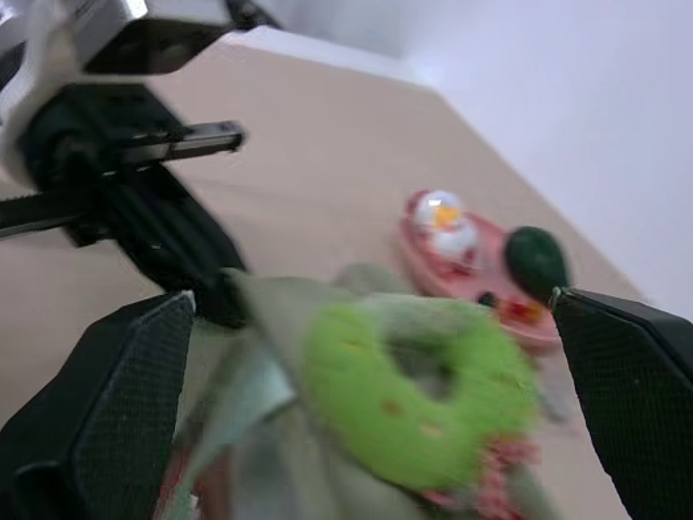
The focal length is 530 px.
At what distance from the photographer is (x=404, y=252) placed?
47.5 centimetres

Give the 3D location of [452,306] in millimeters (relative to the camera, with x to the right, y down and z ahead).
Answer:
(33, 14, 163)

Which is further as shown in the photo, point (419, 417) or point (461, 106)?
point (461, 106)

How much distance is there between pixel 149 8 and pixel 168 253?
79 mm

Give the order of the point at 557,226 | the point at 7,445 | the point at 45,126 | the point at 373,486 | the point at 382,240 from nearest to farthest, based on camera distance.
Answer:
1. the point at 7,445
2. the point at 373,486
3. the point at 45,126
4. the point at 382,240
5. the point at 557,226

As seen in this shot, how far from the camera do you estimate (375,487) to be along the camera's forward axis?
0.443 ft

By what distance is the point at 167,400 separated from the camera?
8.7 cm

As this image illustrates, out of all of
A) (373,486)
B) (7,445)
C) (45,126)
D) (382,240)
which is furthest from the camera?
(382,240)

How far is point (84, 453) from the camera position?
0.190 ft

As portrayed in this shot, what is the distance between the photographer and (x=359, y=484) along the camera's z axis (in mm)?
136

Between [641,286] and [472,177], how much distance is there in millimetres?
247

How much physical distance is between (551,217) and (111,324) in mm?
721

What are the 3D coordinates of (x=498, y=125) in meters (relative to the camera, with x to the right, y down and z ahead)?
(0.231, -0.205, 0.798)

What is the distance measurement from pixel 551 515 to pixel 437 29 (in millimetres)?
861

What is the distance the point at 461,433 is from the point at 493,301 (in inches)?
13.40

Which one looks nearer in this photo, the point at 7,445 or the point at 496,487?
the point at 7,445

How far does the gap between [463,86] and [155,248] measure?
2.495 ft

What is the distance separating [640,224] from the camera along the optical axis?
0.649 m

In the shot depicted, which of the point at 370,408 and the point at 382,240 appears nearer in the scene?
the point at 370,408

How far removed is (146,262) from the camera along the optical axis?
0.605ft

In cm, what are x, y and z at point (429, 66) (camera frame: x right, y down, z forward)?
(14.3, -33.1, 89.2)

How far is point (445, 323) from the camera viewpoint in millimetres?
158

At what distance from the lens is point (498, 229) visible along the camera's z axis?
1.891 feet
